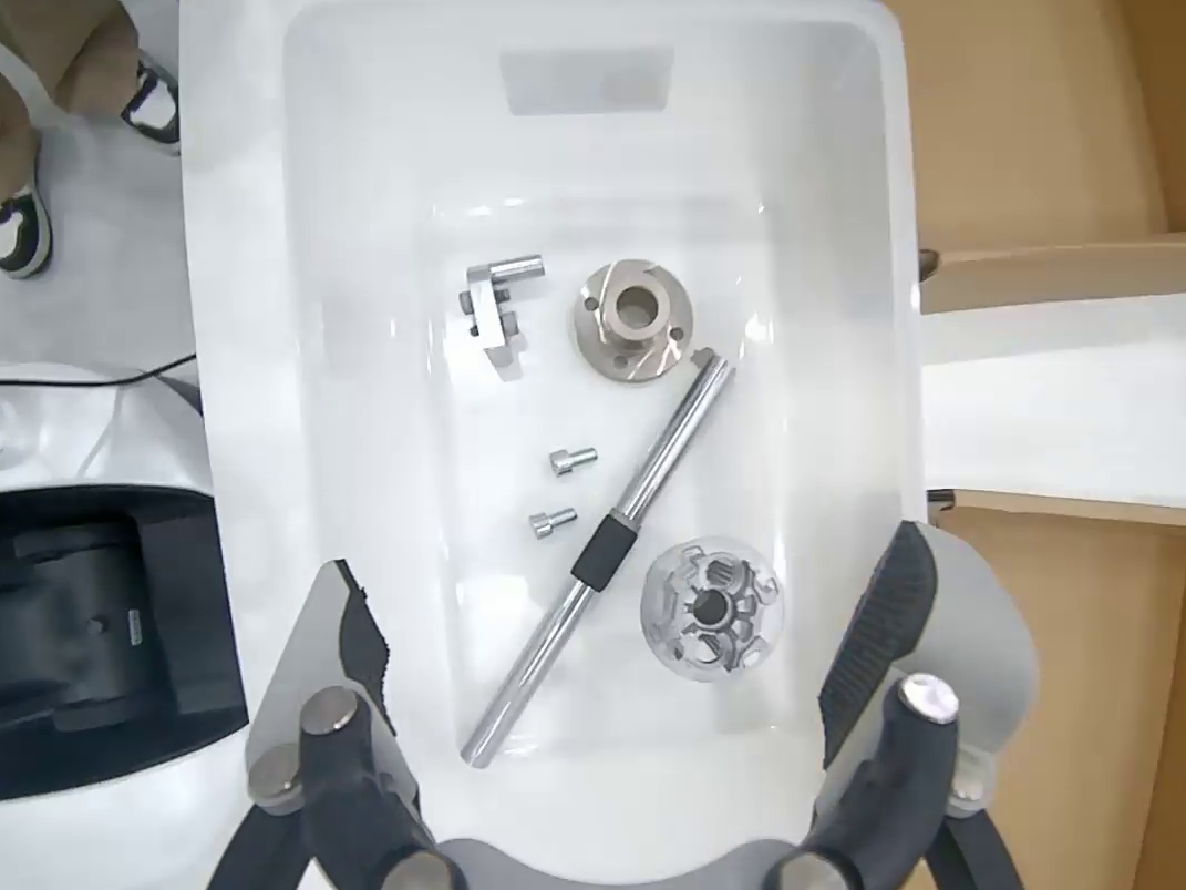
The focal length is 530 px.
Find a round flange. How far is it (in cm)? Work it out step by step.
Pixel: (635, 309)
Edges: (633, 259), (633, 381)
Size in pixels = 381 − 259 = 122 px
True size ≈ 5.7 cm
Distance = focal length × true size ÷ size in pixels = 530 × 5.7 ÷ 122 = 24.8 cm
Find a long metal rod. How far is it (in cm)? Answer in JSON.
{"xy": [550, 634], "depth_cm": 25.9}
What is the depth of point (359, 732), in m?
0.076
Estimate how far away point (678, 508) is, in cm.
26.4
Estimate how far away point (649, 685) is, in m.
0.267
